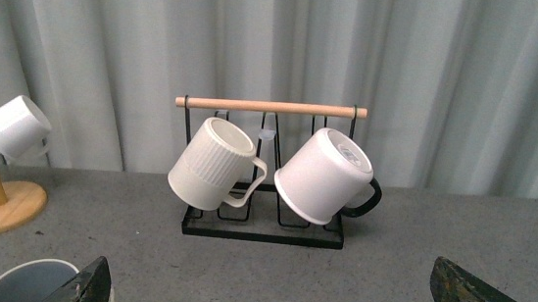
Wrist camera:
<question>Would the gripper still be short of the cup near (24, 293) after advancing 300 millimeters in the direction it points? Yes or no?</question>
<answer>No</answer>
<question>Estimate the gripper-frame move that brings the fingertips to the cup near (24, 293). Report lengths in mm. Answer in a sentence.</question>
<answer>You'd move 207 millimeters left, 212 millimeters down and 191 millimeters forward.</answer>
